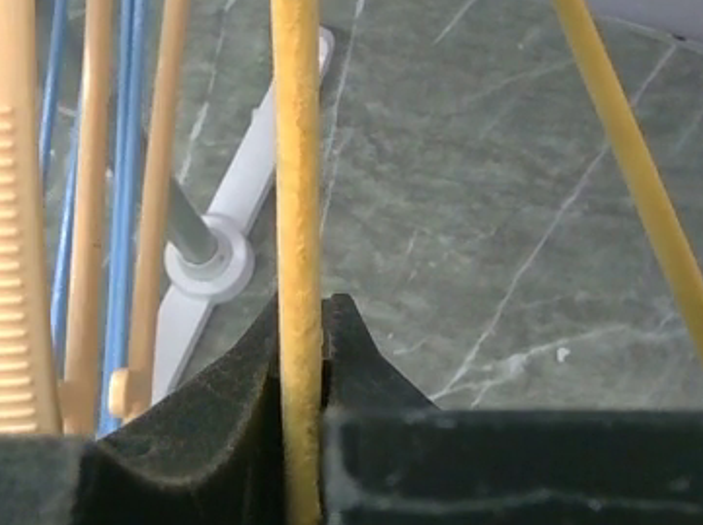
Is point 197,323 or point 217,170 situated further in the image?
point 217,170

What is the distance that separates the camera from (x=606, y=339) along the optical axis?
522mm

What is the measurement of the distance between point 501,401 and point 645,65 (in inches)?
10.80

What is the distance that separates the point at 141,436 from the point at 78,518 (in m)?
0.047

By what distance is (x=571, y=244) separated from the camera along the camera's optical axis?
537mm

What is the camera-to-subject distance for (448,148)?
55.6 cm

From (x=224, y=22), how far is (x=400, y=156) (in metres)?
0.175

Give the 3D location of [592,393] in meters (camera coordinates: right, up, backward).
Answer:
(0.160, -0.086, -0.514)

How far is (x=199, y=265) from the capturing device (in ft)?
1.636

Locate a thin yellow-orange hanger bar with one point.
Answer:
(289, 41)

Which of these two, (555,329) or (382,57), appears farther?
(382,57)

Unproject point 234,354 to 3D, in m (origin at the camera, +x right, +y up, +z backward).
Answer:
(-0.016, -0.013, -0.107)

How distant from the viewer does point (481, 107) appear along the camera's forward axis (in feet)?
1.845

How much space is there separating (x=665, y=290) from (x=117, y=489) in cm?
54.0

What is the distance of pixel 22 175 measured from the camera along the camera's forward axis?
0.326ft

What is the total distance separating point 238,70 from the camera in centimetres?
57.4

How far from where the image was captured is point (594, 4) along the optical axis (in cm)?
57.6

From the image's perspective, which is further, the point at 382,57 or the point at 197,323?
the point at 382,57
